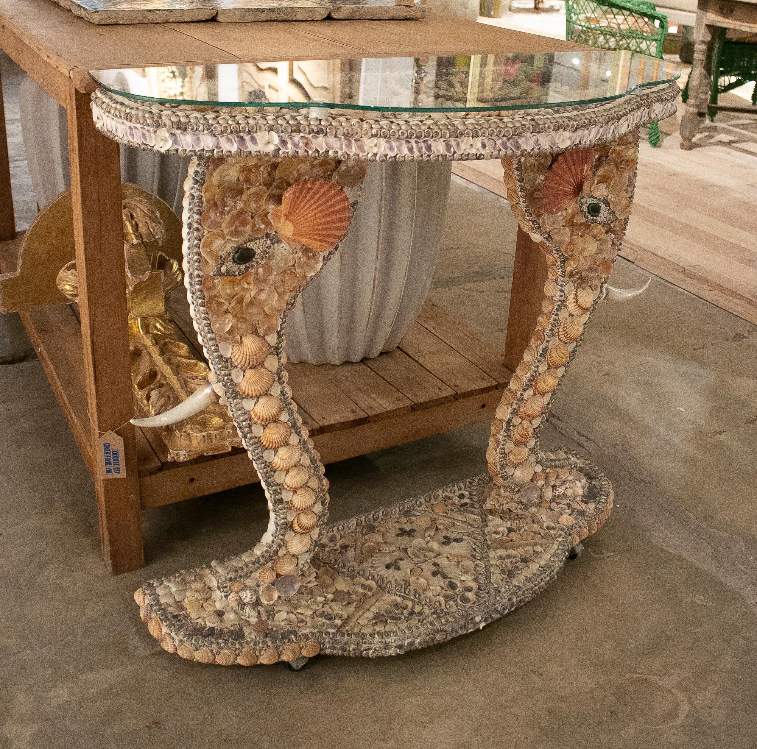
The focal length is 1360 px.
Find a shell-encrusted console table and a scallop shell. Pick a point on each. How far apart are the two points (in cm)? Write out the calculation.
Shell-encrusted console table: at (287, 241), depth ≈ 186.8 cm
Scallop shell: at (312, 214), depth ≈ 184.9 cm
Offset across the image ≈ 5.0 cm
Depth offset = 186.8 − 184.9 = 1.9 cm
Total distance = √(offset across the image² + depth offset²) = √(5.0² + 1.9²) = 5.3 cm
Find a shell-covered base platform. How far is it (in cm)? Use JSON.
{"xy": [380, 578], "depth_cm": 220.0}
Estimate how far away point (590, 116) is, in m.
1.84
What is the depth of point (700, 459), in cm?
269.6
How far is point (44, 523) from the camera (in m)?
2.40
